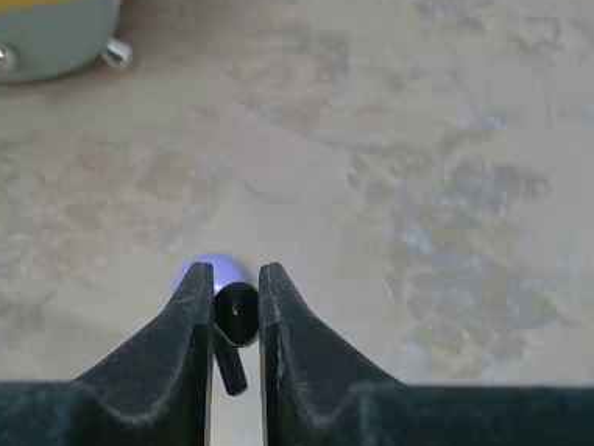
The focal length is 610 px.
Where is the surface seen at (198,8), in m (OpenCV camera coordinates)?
(-0.089, -0.193, 0.542)

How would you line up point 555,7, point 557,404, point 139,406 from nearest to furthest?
point 557,404
point 139,406
point 555,7

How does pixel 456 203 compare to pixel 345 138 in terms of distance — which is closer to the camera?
pixel 456 203

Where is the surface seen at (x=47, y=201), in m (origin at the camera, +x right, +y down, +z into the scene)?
(-0.197, -0.016, 0.467)

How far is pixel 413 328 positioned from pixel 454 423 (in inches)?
13.36

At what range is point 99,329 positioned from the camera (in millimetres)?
404

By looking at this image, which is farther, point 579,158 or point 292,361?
point 579,158

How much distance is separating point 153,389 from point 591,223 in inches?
14.11

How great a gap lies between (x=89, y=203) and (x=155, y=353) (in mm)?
395

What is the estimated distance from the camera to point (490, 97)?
43.5 cm

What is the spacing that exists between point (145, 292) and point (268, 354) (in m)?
0.33

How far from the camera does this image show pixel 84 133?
19.46 inches

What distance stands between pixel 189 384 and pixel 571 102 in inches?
15.96

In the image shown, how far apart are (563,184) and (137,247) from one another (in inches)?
11.16

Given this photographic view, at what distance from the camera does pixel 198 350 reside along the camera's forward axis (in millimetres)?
96

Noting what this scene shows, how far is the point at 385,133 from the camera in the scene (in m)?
0.44

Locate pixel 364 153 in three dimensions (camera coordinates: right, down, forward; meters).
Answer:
(0.046, -0.048, 0.432)

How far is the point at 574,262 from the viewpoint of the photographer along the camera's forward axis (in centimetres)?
36.8

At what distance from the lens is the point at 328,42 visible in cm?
49.0

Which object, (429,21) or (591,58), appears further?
(429,21)

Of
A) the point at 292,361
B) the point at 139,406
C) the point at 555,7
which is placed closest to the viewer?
the point at 139,406

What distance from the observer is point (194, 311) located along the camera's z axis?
0.11 meters

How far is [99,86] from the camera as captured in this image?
51.9 cm
